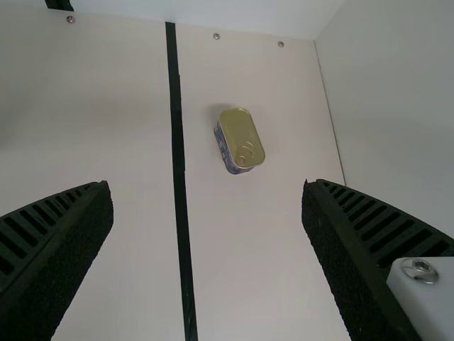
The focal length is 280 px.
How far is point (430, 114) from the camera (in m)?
0.37
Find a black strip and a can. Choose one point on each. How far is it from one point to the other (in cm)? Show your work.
Black strip: pixel (171, 33), depth ≈ 51.8 cm
Can: pixel (235, 131), depth ≈ 44.1 cm
Gap in the image plane ≈ 22.7 cm
Depth gap = 51.8 − 44.1 = 7.7 cm
Distance = √(gap in the image plane² + depth gap²) = √(22.7² + 7.7²) = 24.0 cm
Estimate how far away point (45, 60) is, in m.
0.44
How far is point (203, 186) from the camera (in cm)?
44.9
